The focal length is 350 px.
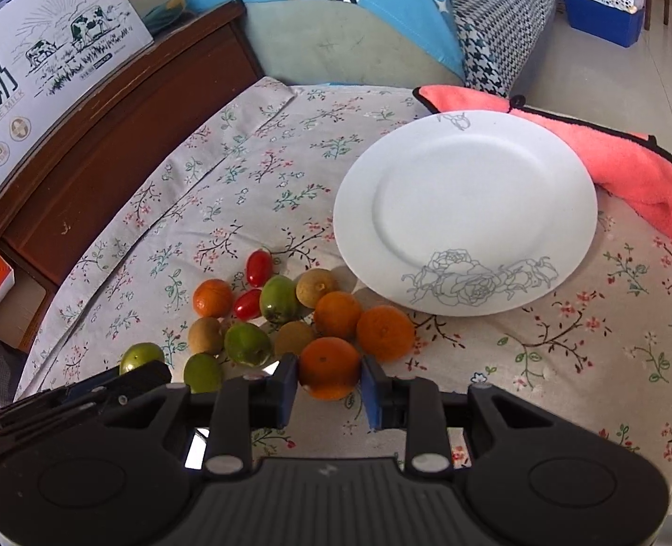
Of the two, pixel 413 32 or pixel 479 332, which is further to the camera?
pixel 413 32

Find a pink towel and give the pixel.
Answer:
[646, 184]

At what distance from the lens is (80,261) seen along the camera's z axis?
1.125 ft

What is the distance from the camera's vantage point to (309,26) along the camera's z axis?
0.388 metres

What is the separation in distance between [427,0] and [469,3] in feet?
0.828

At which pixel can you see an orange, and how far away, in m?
[330,372], 0.129 m

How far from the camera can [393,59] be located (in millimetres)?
374

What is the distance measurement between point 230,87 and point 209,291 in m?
0.366

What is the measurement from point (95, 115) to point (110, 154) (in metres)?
0.057

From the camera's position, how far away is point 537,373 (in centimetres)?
17.1

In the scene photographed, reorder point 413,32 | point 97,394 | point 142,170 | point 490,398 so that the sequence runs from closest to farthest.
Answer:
1. point 490,398
2. point 97,394
3. point 413,32
4. point 142,170

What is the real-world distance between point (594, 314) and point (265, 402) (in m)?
0.203

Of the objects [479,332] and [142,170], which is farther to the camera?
[142,170]

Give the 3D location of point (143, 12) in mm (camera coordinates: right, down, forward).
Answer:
(-427, -594, 535)

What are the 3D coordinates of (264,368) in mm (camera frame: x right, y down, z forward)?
(-48, 65, 227)

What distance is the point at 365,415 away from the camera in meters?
0.191

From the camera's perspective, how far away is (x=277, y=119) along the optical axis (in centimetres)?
45.0

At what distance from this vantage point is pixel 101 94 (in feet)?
0.977

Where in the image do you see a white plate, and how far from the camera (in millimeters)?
[469,188], 254 millimeters

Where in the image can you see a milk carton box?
(26, 71)

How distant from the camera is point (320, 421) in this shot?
7.73 inches
